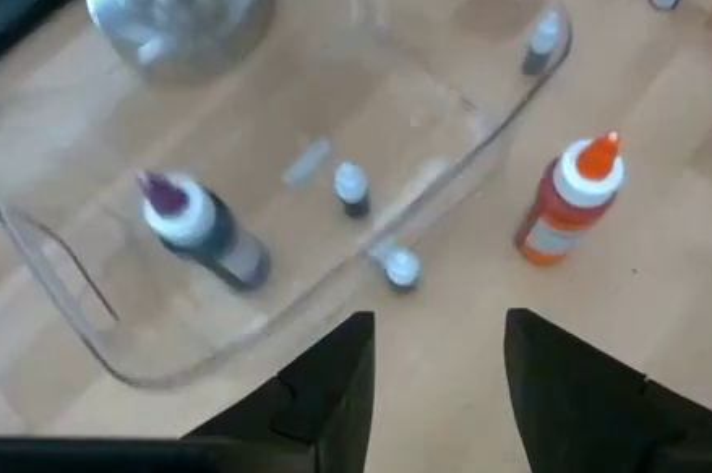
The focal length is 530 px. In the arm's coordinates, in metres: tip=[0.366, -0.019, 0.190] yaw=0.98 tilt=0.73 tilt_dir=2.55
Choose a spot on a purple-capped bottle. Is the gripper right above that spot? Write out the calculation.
Purple-capped bottle: at (203, 229)
Spot straight below the gripper: (394, 408)
Offset right in the image ≈ -0.089 m
Offset up in the image ≈ 0.072 m
Image right, in the arm's axes = (cos(yaw), sin(yaw)) = (cos(0.98), sin(0.98)) = (0.557, 0.830)
Image up, in the arm's axes = (-sin(yaw), cos(yaw)) = (-0.830, 0.557)
Move = offset right × image right + offset up × image up = -0.089 × (0.557, 0.830) + 0.072 × (-0.830, 0.557) = (-0.109, -0.034) m
New position = tip + move = (0.366, -0.019) + (-0.109, -0.034) = (0.257, -0.053) m
Distance to move = √((-0.109)² + (-0.034)²) = 0.114 m
Lined up (within 0.02 m)? 0.114 ≥ 0.02, so no
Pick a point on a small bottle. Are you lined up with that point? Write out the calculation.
Small bottle: at (401, 269)
Spot straight below the gripper: (394, 408)
Offset right in the image ≈ 0.005 m
Offset up in the image ≈ 0.077 m
Image right, in the arm's axes = (cos(yaw), sin(yaw)) = (cos(0.98), sin(0.98)) = (0.557, 0.830)
Image up, in the arm's axes = (-sin(yaw), cos(yaw)) = (-0.830, 0.557)
Move = offset right × image right + offset up × image up = 0.005 × (0.557, 0.830) + 0.077 × (-0.830, 0.557) = (-0.061, 0.047) m
New position = tip + move = (0.366, -0.019) + (-0.061, 0.047) = (0.305, 0.028) m
Distance to move = √((-0.061)² + 0.047²) = 0.077 m
Lined up (within 0.02 m)? 0.077 ≥ 0.02, so no
